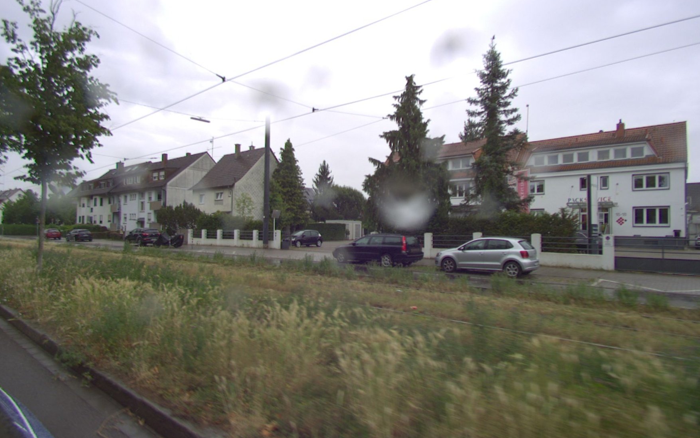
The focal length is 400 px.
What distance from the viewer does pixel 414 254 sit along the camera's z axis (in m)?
18.0

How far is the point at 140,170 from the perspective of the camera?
214 ft

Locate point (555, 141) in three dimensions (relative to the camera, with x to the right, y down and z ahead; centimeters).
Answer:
(2288, -838, 4528)

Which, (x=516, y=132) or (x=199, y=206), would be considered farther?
(x=199, y=206)

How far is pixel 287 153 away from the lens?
44.9 metres

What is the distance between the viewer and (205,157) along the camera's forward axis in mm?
55597

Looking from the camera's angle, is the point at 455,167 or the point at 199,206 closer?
the point at 199,206

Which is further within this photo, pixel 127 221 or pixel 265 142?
pixel 127 221

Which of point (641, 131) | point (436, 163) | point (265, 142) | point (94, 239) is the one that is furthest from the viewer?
point (94, 239)

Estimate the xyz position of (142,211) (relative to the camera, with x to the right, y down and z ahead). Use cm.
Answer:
(-2984, -104, 5648)

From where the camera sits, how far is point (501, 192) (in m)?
22.2

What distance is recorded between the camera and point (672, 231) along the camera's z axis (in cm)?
3522

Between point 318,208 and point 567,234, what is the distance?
5553 centimetres

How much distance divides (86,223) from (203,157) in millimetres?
27611

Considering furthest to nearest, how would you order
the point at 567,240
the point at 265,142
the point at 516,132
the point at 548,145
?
the point at 548,145 > the point at 265,142 > the point at 516,132 > the point at 567,240

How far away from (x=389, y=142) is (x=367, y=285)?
45.6 feet

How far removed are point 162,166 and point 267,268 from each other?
167 ft

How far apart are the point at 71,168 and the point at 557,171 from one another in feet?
139

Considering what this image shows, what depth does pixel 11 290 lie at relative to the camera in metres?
7.83

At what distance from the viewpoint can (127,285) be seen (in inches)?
299

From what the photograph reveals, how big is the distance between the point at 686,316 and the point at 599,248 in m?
10.0

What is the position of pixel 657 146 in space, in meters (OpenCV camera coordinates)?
(28.38, -6.56, 37.72)

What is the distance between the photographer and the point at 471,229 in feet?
69.0
